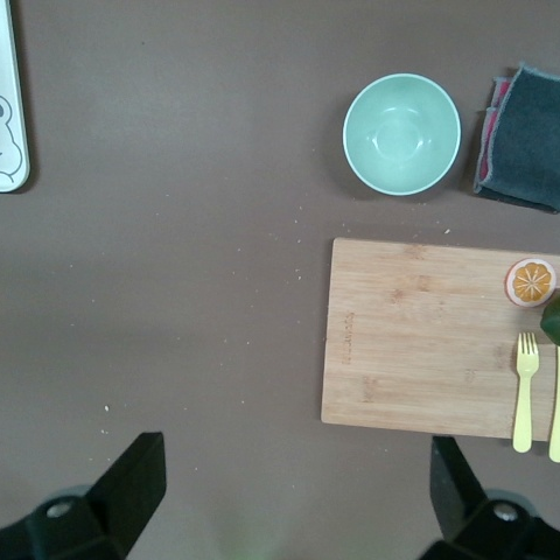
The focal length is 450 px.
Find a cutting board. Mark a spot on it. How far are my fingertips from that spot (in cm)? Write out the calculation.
Where the fingertips would meet: at (302, 446), depth ≈ 16.4 cm
Cutting board: at (424, 340), depth ≈ 54.7 cm
Forward = object depth − fingertip depth = 54.7 − 16.4 = 38.3 cm
Right of the fingertips ≈ 12.2 cm
Down from the fingertips ≈ 1.1 cm
Distance = √(forward² + right² + down²) = √(38.3² + 12.2² + 1.1²) = 40.2 cm
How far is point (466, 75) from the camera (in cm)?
49.3
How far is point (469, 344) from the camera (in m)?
0.545
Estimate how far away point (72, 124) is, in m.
0.527
